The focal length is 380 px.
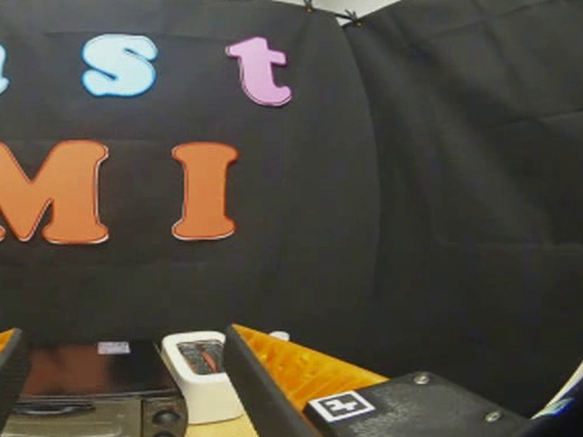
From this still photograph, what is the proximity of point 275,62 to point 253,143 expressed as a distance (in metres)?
0.30

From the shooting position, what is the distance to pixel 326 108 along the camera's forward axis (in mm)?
1127

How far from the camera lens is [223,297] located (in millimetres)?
972

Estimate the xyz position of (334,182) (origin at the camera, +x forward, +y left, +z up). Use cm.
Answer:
(112.0, -13.1, 11.6)

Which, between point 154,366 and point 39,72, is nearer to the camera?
point 154,366

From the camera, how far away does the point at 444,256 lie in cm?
108.5

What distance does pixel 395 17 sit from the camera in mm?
1152

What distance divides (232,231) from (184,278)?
18.6 cm

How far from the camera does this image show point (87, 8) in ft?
2.52

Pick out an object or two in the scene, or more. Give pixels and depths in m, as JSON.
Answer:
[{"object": "closed toaster oven", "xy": [94, 401], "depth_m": 0.388}]

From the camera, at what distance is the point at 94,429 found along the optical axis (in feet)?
1.27

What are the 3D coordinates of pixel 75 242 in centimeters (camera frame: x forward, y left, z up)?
(77.9, 49.7, -7.1)

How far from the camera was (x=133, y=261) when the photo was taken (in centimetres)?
85.3

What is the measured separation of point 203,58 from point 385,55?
66.4 centimetres

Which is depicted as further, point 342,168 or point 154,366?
point 342,168

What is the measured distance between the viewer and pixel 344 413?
0.09 m

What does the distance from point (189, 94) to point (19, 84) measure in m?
0.44

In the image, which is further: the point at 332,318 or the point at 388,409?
the point at 332,318
